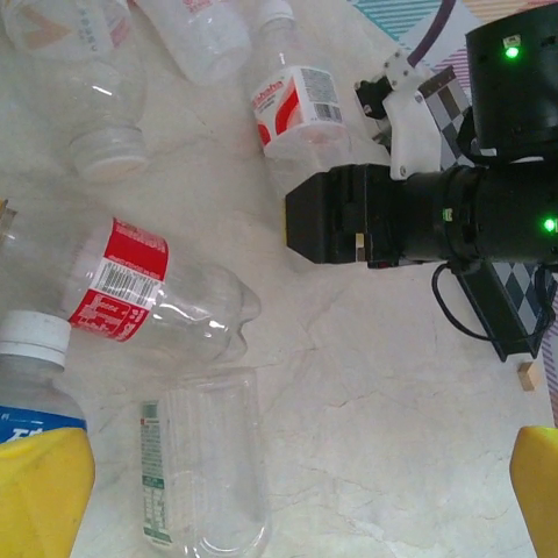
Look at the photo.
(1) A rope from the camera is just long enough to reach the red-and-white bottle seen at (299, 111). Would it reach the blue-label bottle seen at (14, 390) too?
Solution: yes
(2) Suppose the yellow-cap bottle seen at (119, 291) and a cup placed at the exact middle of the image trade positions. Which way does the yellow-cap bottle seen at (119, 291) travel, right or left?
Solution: right
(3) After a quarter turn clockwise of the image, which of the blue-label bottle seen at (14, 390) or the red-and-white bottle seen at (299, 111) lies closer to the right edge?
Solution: the red-and-white bottle
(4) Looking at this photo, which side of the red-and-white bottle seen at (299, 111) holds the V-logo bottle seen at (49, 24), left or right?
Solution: left
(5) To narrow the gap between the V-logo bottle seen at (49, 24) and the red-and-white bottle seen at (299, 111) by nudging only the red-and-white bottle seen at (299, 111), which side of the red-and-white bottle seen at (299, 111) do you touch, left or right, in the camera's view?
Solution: right
